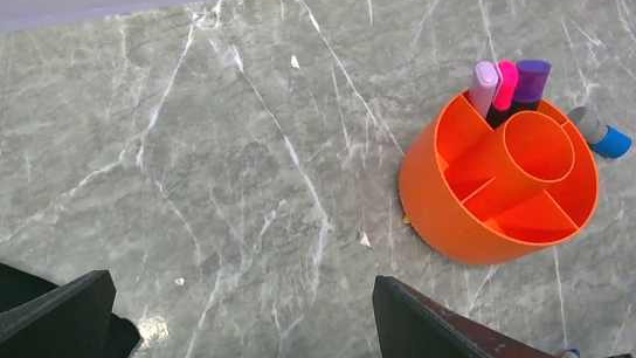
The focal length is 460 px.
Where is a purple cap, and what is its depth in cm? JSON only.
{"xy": [533, 69], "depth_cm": 36.5}
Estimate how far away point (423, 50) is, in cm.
50.9
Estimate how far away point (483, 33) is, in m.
0.533
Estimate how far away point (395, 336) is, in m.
0.124
